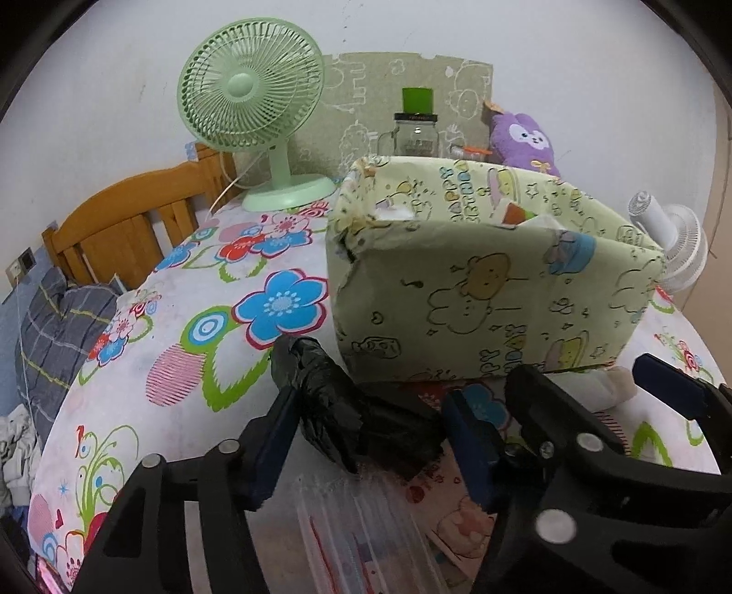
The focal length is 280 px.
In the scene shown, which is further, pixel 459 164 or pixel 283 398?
pixel 459 164

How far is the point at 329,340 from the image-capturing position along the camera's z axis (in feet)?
0.629

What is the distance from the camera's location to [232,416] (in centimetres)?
14.7

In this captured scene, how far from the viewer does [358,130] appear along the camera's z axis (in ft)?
1.574

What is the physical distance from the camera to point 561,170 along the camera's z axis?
0.498 metres

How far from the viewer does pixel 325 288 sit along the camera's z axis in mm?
238

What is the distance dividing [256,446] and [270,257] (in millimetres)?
248

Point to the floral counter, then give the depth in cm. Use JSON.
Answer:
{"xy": [192, 320], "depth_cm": 21.5}

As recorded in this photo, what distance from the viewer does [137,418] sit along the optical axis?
0.139 m

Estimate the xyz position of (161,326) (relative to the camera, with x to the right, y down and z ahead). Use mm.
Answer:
(-193, 7, 210)

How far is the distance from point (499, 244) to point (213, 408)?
17.6 centimetres

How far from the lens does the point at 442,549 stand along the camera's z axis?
8.5 cm

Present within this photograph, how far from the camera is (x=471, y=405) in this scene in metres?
0.148

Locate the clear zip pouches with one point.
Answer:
[357,526]

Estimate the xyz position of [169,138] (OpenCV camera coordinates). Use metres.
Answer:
(-0.469, -0.424, 0.429)

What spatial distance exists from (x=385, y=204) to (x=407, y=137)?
0.245 m

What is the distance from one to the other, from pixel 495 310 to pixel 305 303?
15.2cm

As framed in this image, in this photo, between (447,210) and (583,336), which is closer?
(583,336)

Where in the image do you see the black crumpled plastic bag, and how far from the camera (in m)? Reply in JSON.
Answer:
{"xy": [330, 402], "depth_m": 0.098}

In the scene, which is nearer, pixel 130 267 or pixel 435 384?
pixel 435 384
